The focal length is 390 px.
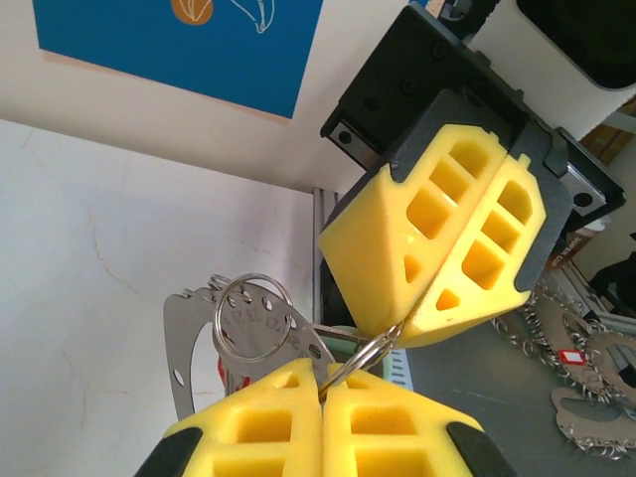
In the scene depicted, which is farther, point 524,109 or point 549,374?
point 549,374

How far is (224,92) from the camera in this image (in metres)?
0.663

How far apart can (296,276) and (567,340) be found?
0.449 meters

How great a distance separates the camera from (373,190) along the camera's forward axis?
3.74 inches

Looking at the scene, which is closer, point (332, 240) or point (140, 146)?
point (332, 240)

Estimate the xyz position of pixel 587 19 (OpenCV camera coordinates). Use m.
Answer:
(0.072, -0.058, 0.103)

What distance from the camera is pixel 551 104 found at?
0.130m

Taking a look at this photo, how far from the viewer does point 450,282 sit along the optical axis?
3.62 inches

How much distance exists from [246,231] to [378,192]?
0.543 m

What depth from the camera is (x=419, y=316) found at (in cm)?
8.7

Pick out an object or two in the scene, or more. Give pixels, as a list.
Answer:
- split ring (254, 319)

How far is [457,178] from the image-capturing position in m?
0.103

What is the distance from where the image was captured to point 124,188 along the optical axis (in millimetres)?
616

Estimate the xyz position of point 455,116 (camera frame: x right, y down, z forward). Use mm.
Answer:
(38, -34, 108)

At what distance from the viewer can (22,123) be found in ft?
2.264

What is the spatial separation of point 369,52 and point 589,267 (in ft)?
7.402

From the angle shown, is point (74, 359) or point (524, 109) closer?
point (524, 109)

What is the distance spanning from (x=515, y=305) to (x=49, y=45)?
77.5 centimetres
